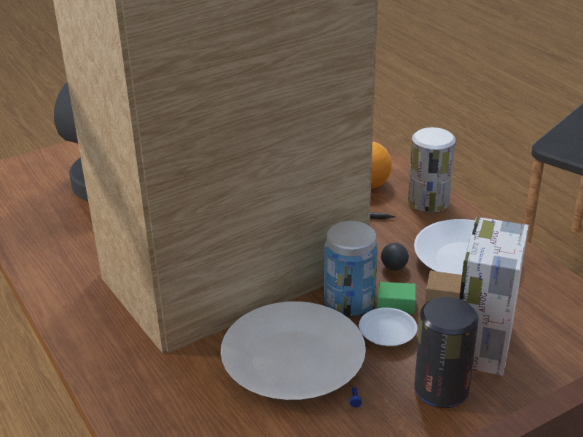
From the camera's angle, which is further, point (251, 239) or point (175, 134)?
point (251, 239)

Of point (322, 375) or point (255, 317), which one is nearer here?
point (322, 375)

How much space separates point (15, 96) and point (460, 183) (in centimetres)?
187.9

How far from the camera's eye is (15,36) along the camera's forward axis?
4191 millimetres

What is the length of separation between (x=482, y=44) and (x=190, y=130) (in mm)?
3249

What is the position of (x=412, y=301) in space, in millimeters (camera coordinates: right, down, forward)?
(161, 112, 1171)

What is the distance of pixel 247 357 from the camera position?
1109 mm

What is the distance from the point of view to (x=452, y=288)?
1.167 metres

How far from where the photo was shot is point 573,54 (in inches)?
153.03

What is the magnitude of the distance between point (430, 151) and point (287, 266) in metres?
0.308

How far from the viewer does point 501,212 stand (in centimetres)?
284.0

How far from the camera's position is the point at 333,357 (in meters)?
1.110

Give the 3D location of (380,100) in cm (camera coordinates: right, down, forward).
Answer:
(35.8, -47.5, 353.5)

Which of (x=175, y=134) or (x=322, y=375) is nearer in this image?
(x=175, y=134)

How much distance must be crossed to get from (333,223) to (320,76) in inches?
8.81

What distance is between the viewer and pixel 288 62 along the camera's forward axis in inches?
40.19

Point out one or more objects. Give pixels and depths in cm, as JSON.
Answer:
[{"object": "jar", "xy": [350, 268], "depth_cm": 113.0}, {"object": "bowl", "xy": [388, 326], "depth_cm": 115.7}]

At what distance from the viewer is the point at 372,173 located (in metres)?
1.406
